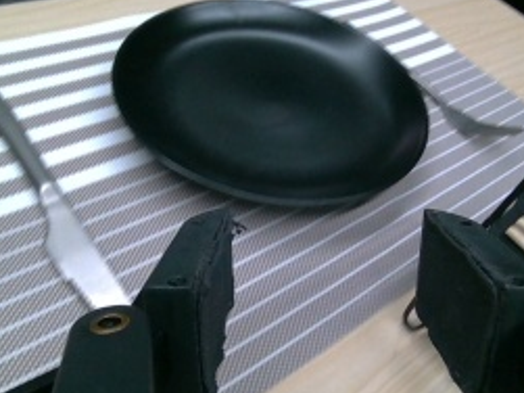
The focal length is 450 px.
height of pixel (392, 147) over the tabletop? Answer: 1.6 cm
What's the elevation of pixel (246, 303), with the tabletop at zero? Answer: 0.0 cm
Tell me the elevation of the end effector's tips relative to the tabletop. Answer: 11.8 cm
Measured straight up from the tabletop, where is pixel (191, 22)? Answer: 2.2 cm
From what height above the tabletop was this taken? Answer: 20.9 cm
